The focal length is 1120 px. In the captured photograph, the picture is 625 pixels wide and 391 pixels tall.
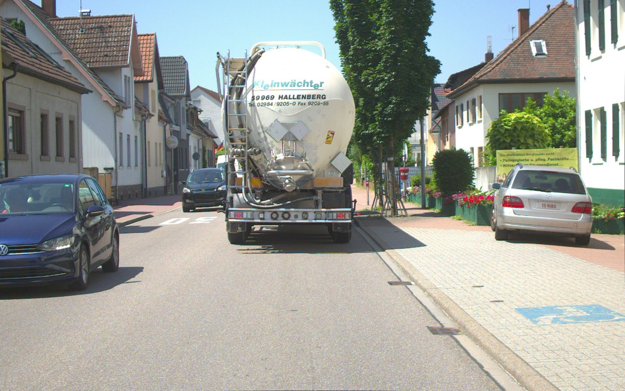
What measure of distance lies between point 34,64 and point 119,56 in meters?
20.2

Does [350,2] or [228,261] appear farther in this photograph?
[350,2]

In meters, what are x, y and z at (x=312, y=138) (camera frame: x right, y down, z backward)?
(0.04, -0.94, -19.85)

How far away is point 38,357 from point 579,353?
4424 millimetres

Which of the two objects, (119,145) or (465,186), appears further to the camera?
(119,145)

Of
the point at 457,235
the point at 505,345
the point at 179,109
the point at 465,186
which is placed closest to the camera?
the point at 505,345

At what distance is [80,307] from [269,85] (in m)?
8.08

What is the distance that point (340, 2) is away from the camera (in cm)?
3181

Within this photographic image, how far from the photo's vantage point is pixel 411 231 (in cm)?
2556

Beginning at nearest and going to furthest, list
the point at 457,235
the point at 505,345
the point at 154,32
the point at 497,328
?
1. the point at 505,345
2. the point at 497,328
3. the point at 457,235
4. the point at 154,32

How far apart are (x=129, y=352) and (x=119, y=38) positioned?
1797 inches

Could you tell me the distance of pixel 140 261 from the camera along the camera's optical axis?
19247mm

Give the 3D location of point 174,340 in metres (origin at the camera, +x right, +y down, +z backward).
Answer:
(-1.24, 1.35, -10.18)

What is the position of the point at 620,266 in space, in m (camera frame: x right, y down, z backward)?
(4.50, 1.07, -16.19)

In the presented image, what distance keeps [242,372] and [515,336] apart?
9.24 feet

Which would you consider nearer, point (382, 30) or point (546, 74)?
point (382, 30)

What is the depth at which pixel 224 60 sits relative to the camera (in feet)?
64.6

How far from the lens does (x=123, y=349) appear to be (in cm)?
957

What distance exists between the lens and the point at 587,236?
2093 centimetres

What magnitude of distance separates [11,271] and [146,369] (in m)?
6.24

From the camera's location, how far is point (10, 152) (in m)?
31.4

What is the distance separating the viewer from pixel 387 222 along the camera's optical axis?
2957 cm

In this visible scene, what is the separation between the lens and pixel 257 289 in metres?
14.4
